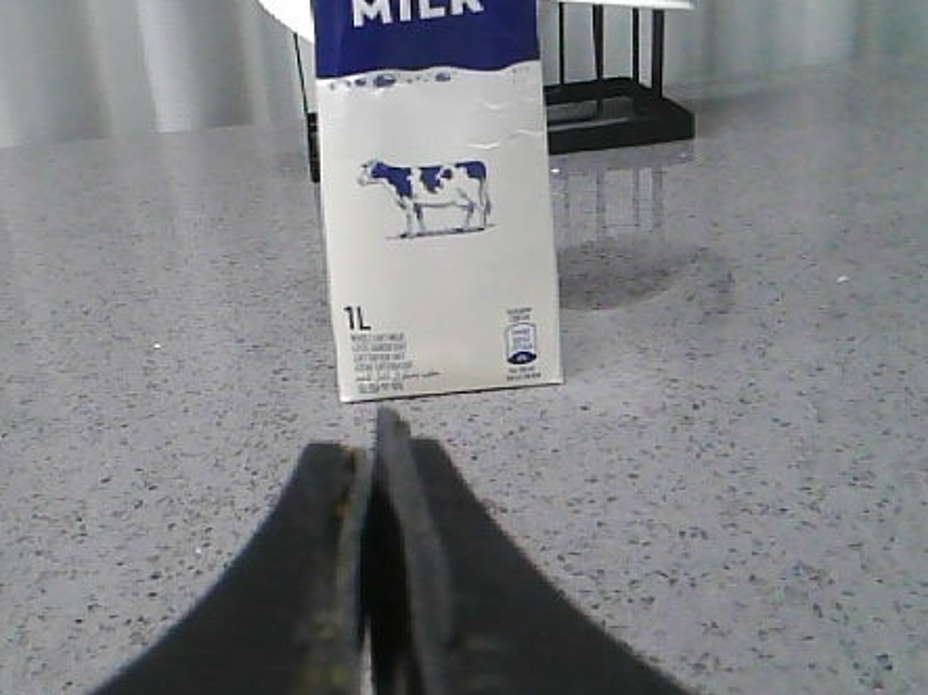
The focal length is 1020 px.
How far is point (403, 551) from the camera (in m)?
0.092
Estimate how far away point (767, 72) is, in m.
0.759
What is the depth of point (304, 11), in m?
0.541
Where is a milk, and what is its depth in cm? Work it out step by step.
Location: (430, 130)
Endpoints: (318, 110), (542, 93)
Size in the image = √((542 − 318)² + (110 − 93)²) = 225 px
Real size ≈ 6.5 cm
Distance = focal length × real size / size in the image = 1020 × 6.5 / 225 = 29.5 cm
